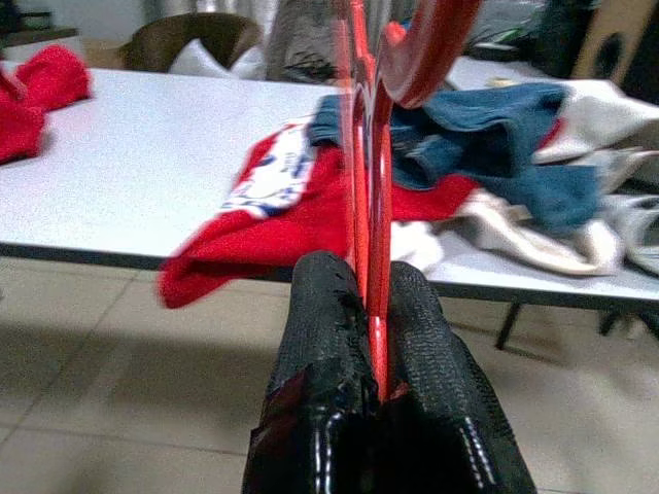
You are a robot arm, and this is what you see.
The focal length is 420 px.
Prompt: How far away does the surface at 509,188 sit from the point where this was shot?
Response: Maybe 14.4 in.

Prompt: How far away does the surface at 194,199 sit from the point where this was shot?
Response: Maybe 17.1 in.

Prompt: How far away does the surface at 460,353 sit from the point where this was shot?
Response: Maybe 2.5 in.

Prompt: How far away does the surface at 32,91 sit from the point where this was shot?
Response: Maybe 24.7 in.

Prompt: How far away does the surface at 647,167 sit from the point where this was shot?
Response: Maybe 15.5 in.

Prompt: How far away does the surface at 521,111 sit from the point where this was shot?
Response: Maybe 13.8 in.

